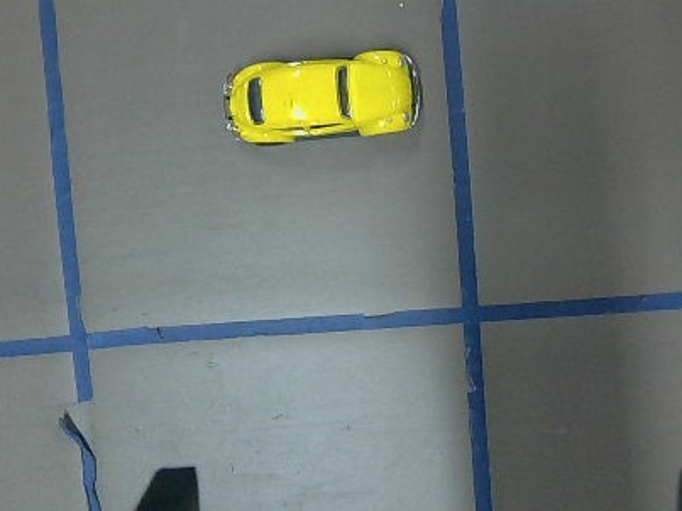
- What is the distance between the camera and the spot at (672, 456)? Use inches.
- 18.5 in.
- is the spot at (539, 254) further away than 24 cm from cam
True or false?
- True.
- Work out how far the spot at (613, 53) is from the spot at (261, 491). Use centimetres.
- 33.9 cm.
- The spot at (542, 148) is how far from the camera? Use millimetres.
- 455 mm.
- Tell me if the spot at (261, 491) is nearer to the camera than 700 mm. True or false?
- True.
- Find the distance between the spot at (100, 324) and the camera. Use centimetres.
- 49.4 cm.
